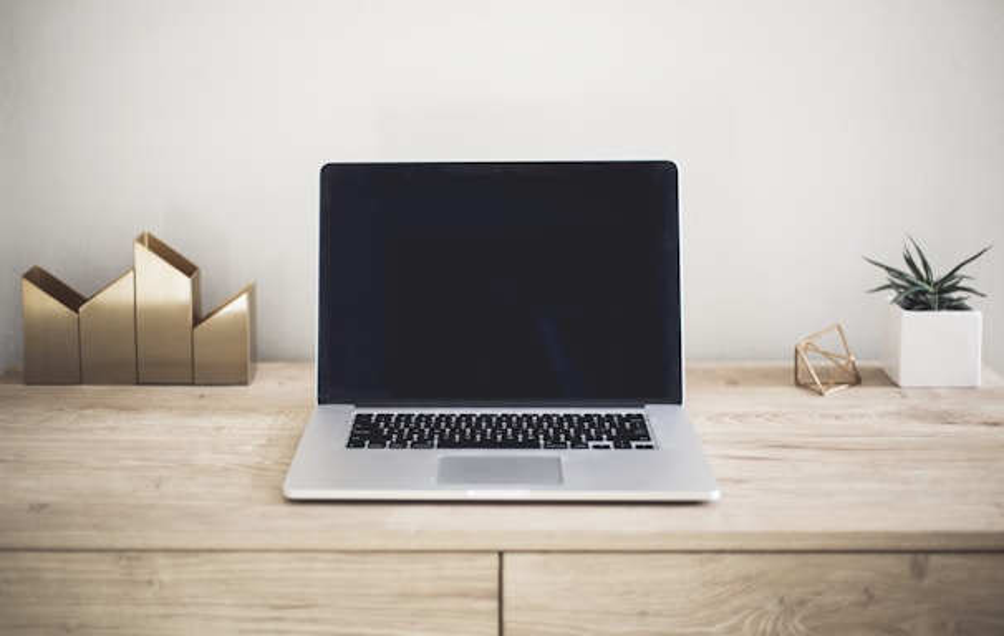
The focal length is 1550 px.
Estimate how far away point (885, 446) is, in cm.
140.3
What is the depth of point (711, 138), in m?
1.629
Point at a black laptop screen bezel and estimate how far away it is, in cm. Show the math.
Pixel: (366, 264)
Edge pixels: (320, 274), (678, 267)
Span in pixels = √((678 - 320)² + (274 - 267)²) = 358 px
Actual span ≈ 34.6 cm
Distance from the camera = focal length · actual span / span in pixels = 1550 · 34.6 / 358 = 149.8 cm
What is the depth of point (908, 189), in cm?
164.1
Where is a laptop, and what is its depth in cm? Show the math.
Pixel: (499, 337)
Edge pixels: (317, 333), (681, 340)
Span in pixels = √((681 - 317)² + (340 - 333)²) = 364 px
Actual span ≈ 35.2 cm
Distance from the camera = focal length · actual span / span in pixels = 1550 · 35.2 / 364 = 149.9 cm
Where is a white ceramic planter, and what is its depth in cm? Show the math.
Pixel: (933, 348)
Edge pixels: (882, 343), (979, 351)
Span in pixels = √((979 - 882)² + (351 - 343)²) = 97 px
Actual span ≈ 9.8 cm
Distance from the camera = focal length · actual span / span in pixels = 1550 · 9.8 / 97 = 156.6 cm
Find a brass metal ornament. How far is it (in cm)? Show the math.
Pixel: (136, 327)
Edge pixels: (24, 325), (254, 328)
Span in pixels = √((254 - 24)² + (328 - 325)²) = 230 px
Actual span ≈ 23.4 cm
Distance from the camera = focal length · actual span / span in pixels = 1550 · 23.4 / 230 = 157.7 cm
